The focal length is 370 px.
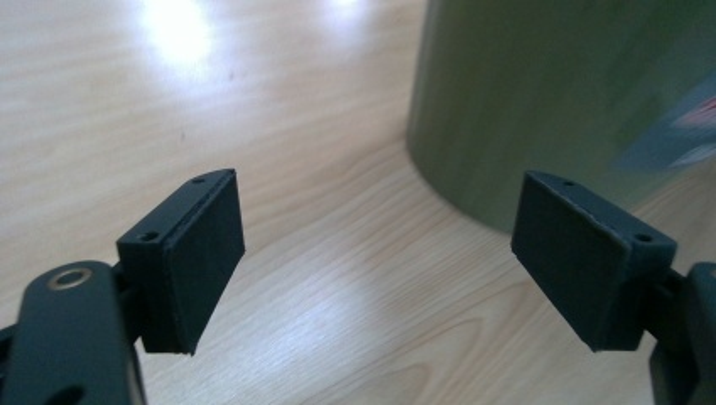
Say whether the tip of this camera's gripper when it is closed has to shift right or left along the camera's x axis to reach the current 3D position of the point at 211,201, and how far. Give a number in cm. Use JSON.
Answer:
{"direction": "left", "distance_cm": 3.9}

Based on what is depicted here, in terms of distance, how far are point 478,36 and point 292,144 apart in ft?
0.468

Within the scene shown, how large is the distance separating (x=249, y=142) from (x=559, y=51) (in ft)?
0.633

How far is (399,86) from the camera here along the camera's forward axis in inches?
12.62

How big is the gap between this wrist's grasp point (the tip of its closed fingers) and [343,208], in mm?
122

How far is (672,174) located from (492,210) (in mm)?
87

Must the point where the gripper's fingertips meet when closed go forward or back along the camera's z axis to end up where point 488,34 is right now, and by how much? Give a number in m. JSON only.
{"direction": "forward", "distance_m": 0.052}

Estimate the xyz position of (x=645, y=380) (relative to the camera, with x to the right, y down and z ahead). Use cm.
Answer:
(14.4, 8.9, 18.1)

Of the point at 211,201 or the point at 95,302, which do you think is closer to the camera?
the point at 95,302

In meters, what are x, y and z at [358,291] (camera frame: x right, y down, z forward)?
(0.001, 0.047, 0.195)

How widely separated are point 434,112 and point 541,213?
13.2 centimetres

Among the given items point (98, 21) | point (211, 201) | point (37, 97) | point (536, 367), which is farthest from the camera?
point (98, 21)

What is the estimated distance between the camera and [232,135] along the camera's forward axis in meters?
0.259

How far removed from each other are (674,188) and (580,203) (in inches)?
10.47

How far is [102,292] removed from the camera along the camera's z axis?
0.207 ft

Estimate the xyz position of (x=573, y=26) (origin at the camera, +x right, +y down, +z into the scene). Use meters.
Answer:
(0.079, -0.065, 0.134)

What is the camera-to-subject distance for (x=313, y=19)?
383 millimetres

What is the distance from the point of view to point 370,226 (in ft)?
0.728

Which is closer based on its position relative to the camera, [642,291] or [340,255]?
[642,291]

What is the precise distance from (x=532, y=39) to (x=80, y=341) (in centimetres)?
16.9

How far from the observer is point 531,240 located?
0.099 m

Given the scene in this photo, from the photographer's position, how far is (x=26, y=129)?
0.242 meters

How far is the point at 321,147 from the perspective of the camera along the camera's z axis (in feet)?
0.855

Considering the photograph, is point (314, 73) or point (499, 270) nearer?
point (499, 270)

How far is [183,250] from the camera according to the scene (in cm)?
7.3

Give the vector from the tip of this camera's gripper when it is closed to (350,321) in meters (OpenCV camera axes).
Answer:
(-0.008, 0.065, 0.077)

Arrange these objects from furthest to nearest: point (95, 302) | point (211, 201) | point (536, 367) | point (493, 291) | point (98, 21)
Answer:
point (98, 21)
point (493, 291)
point (536, 367)
point (211, 201)
point (95, 302)
